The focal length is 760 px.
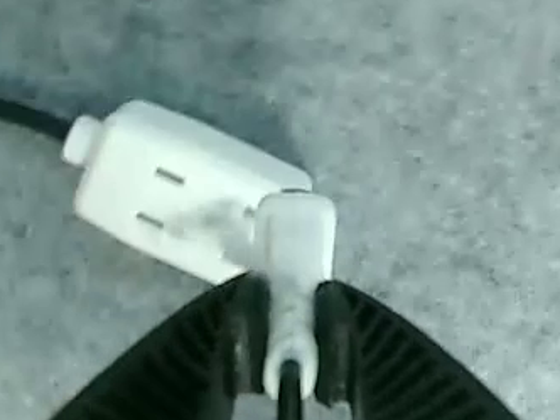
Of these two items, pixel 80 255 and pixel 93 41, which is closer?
pixel 93 41

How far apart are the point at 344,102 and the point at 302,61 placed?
1.4 cm

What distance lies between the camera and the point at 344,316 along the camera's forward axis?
12.0 cm

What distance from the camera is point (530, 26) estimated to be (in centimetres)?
16.6

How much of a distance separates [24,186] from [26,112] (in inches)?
0.78

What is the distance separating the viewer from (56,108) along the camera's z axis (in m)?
0.188

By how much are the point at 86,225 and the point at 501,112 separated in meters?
0.107

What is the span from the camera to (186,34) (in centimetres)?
17.7

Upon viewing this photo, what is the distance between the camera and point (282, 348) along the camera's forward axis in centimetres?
12.1

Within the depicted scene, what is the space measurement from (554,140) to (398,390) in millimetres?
98

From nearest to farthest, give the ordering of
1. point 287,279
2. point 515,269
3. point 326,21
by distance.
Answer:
point 287,279 < point 326,21 < point 515,269

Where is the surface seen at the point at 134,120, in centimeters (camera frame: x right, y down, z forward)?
(-3.3, -2.0, 17.4)

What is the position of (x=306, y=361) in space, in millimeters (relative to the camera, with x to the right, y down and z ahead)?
(4, 24, 121)

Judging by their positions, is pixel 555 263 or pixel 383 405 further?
pixel 555 263

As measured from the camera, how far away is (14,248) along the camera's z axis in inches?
8.02

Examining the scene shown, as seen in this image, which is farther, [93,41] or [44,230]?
[44,230]

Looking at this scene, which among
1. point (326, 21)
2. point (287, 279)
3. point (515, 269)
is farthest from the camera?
point (515, 269)

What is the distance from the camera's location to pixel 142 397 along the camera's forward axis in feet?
0.331

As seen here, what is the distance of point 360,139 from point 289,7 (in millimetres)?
36

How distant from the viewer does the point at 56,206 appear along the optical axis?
19.8 cm

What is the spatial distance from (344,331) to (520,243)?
8.9 centimetres

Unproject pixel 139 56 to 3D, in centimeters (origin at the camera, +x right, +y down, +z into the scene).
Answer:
(-3.3, -3.6, 18.0)

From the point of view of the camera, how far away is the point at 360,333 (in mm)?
117
